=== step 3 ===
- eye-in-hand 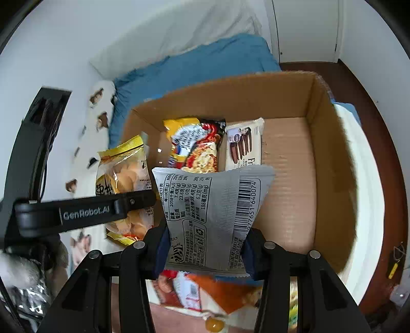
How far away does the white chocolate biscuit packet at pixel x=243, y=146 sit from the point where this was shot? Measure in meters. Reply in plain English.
It's about 0.233 m away.
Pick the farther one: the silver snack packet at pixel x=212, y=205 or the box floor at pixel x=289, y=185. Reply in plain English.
It would be the box floor.
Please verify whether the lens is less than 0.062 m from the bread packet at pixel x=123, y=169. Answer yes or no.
No.
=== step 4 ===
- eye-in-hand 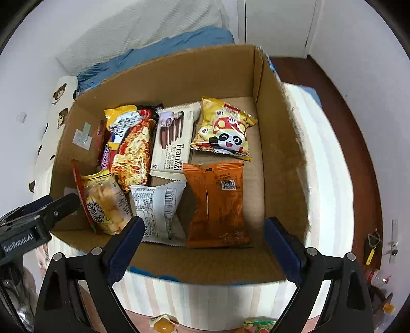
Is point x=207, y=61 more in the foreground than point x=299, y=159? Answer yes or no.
No.
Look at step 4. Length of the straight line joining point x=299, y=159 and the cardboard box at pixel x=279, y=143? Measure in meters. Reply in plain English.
Best guess: 0.044 m.
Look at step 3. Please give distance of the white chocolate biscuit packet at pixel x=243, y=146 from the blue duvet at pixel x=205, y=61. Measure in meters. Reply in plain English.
Estimated: 0.947 m.
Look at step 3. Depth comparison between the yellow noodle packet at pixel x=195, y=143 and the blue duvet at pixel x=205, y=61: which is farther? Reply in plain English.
The blue duvet, I'd say.
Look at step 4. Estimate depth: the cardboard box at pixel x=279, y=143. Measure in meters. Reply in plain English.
Maybe 0.147 m.
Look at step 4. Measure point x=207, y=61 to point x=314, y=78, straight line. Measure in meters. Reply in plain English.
approx 1.775 m
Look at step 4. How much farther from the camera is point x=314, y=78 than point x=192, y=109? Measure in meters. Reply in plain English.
About 0.931 m further away.
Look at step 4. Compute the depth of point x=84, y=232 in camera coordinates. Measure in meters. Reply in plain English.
Its depth is about 0.206 m.
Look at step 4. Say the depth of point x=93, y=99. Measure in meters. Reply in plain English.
0.217 m or so.
